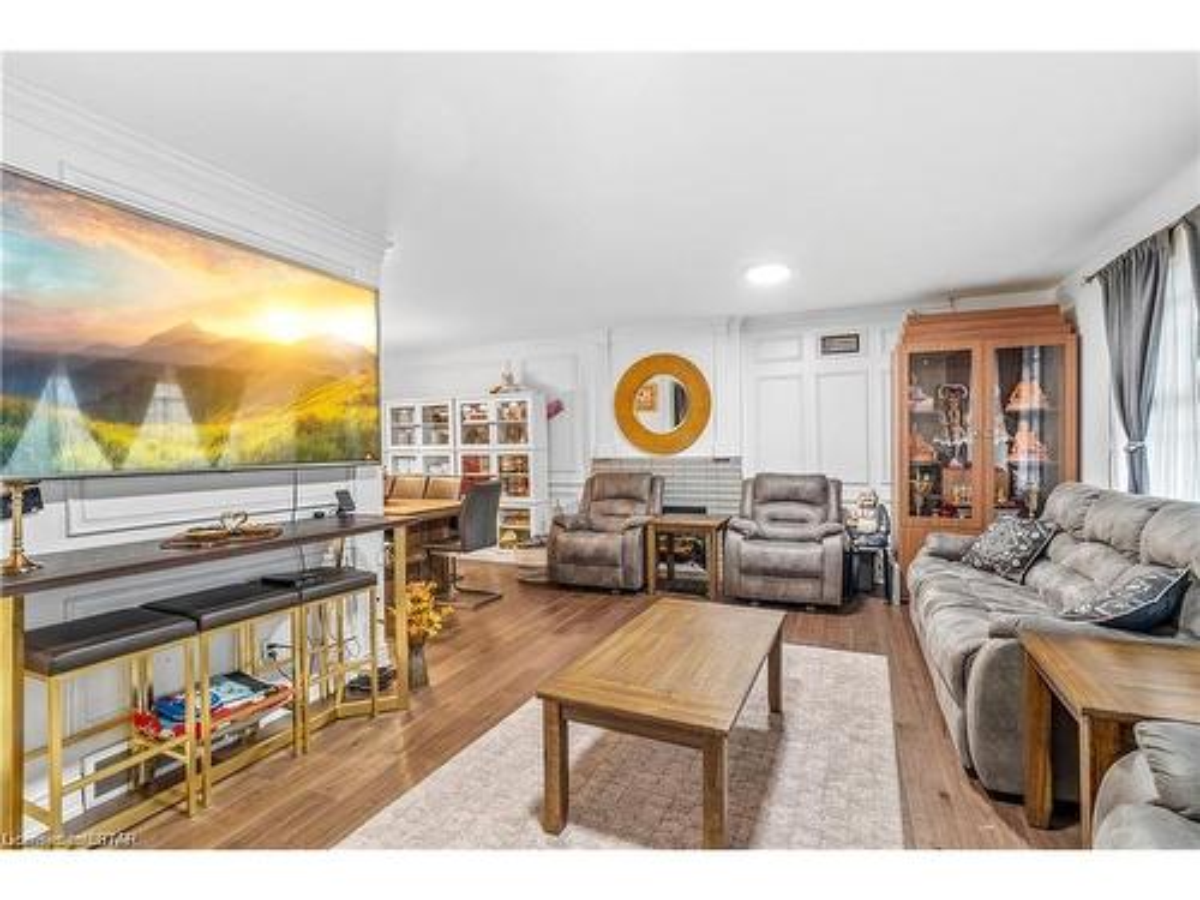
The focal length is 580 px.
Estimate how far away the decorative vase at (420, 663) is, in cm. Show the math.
Edge pixels: (416, 642), (419, 689)
Real size ≈ 23.5 cm
Size in the image = √((419 - 416)² + (689 - 642)²) = 47 px
Distance from the camera = focal length × real size / size in the image = 580 × 23.5 / 47 = 290.0 cm
